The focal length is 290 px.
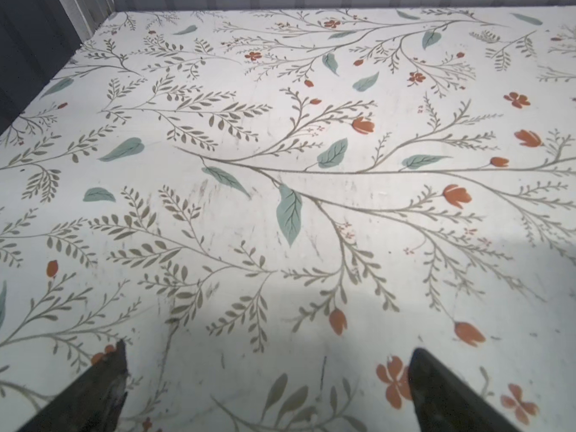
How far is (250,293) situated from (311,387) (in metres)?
0.047

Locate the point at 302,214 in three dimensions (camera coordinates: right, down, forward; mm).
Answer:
(8, -1, 170)

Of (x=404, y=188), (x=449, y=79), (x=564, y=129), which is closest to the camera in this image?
(x=404, y=188)

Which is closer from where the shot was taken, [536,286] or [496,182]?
[536,286]

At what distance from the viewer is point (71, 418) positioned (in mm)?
68

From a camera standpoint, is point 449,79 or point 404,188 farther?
point 449,79

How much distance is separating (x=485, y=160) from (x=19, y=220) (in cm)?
29.6

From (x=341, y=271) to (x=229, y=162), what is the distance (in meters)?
0.099

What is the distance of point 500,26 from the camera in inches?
11.06

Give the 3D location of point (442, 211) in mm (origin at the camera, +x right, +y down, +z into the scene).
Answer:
(87, -3, 172)

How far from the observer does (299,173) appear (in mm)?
186

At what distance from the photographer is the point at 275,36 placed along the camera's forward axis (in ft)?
0.918

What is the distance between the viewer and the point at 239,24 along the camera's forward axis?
11.58 inches

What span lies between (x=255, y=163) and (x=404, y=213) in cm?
9.6

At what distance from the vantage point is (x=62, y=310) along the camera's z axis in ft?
0.454

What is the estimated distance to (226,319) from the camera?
0.138 m

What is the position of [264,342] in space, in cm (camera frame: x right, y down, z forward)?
(-1.2, 5.4, 13.4)

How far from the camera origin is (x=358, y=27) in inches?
11.25

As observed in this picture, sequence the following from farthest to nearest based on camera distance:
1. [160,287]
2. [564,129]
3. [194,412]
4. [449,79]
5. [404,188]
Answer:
1. [449,79]
2. [564,129]
3. [404,188]
4. [160,287]
5. [194,412]

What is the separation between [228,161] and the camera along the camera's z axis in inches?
7.57

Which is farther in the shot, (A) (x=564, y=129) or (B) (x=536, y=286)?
(A) (x=564, y=129)

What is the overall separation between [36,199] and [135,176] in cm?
6.4

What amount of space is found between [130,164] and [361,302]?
0.554 feet
